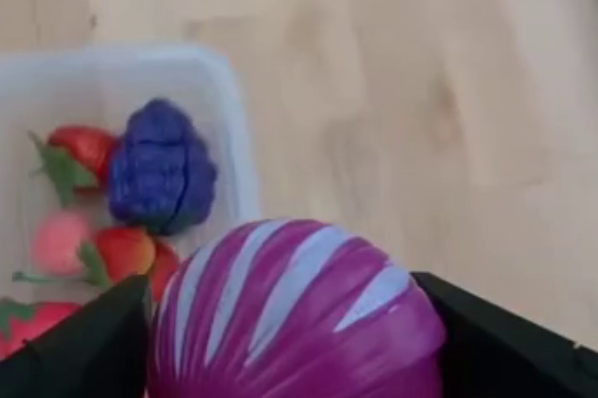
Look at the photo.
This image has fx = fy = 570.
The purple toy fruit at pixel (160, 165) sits 13.6 cm from the gripper's fingertips.
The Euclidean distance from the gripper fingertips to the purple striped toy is 3.2 cm.
